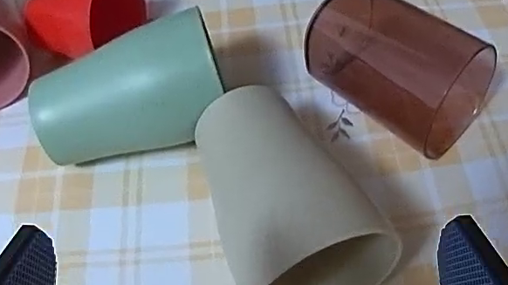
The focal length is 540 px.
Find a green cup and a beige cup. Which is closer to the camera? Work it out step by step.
Green cup: pixel (141, 92), depth ≈ 27.6 cm
Beige cup: pixel (305, 242), depth ≈ 19.6 cm
Comparison: 19.6 < 27.6
Answer: beige cup
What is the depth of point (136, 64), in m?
0.277
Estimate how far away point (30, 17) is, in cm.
35.0
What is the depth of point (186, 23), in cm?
28.2
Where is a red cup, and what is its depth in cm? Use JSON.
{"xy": [73, 18], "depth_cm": 32.7}
